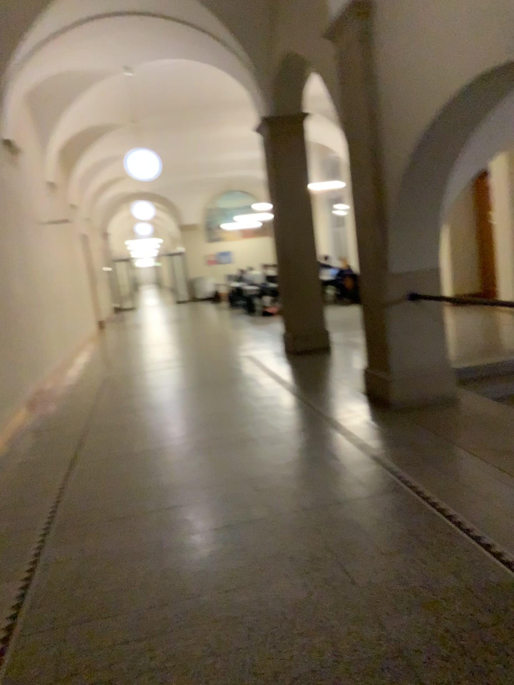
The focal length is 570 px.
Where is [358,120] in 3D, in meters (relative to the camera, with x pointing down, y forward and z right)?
(-1.81, 4.85, 0.87)

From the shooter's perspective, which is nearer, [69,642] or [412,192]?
[69,642]

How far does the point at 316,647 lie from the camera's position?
6.83 ft

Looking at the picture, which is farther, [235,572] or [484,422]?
[484,422]

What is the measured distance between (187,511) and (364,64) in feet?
12.4

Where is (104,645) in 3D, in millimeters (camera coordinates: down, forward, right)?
(1204, 2229, -588)

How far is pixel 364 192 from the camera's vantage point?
4.95m

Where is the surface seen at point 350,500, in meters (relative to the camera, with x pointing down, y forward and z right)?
(0.94, 3.26, 0.54)

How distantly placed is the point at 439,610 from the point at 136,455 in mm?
2802

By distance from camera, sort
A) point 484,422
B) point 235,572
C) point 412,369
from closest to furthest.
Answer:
1. point 235,572
2. point 484,422
3. point 412,369

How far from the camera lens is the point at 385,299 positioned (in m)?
4.84

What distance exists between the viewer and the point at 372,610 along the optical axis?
2.25m

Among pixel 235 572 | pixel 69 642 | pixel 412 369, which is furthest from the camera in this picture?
pixel 412 369

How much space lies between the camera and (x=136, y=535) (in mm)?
3129

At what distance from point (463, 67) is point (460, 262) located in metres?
1.77

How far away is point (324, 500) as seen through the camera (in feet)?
10.8

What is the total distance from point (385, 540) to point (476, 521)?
48 centimetres

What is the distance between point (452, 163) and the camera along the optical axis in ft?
14.3

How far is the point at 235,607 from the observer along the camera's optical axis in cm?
238

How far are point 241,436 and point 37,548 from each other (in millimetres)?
1932

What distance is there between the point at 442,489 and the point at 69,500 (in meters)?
2.32

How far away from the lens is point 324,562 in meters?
2.64
